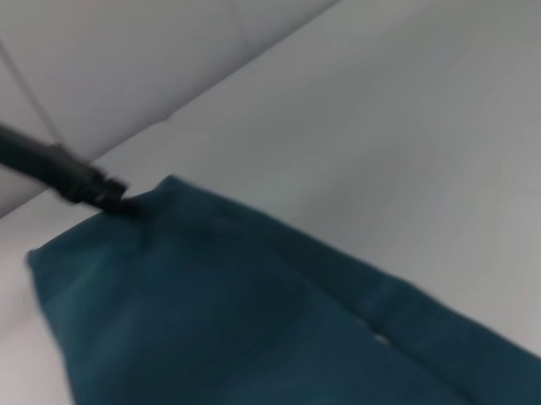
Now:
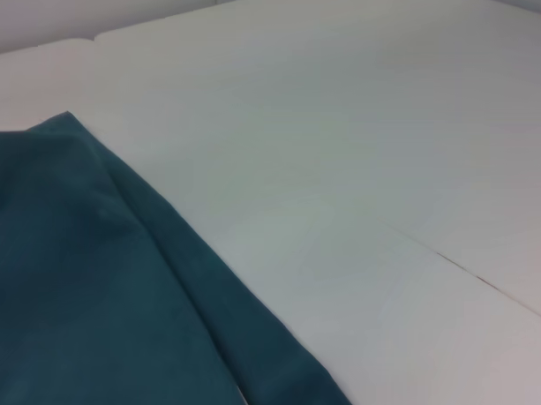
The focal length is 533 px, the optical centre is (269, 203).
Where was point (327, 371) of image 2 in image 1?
[404, 287]
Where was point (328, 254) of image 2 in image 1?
[387, 211]
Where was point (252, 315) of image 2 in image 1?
[339, 268]
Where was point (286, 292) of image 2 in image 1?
[360, 246]
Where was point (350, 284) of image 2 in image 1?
[409, 226]
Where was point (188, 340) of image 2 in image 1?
[297, 296]
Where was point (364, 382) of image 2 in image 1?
[433, 286]
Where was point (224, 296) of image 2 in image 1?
[315, 262]
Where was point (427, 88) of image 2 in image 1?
[442, 61]
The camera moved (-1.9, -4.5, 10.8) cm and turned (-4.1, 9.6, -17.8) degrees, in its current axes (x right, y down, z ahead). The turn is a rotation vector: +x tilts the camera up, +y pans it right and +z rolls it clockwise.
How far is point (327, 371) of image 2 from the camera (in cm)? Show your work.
Same point in image 1: (404, 287)
Lens distortion: small
Corrected for the turn = (404, 287) rotated by (4.1, -9.6, 17.8) degrees = (287, 270)
Disparity in y = 270 − 371 = -101 px
Pixels from centre = 270 − 203 = 67 px
Depth = (focal length × move down − pixels from centre × move ahead) / disparity = (533 × (-4.5) − 67 × 10.8) / (-101) = (-2398.5 − 723.6) / (-101) = -3122.1 / (-101) = 30.9 cm
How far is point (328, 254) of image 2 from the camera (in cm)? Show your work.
Same point in image 1: (387, 211)
Lens distortion: small
Corrected for the turn = (387, 211) rotated by (4.1, -9.6, 17.8) degrees = (295, 195)
Disparity in y = 195 − 254 = -59 px
Pixels from centre = 195 − 203 = -8 px
Depth = (focal length × move down − pixels from centre × move ahead) / disparity = (533 × (-4.5) − (-8) × 10.8) / (-59) = (-2398.5 − (-86.4)) / (-59) = -2312.1 / (-59) = 39.2 cm
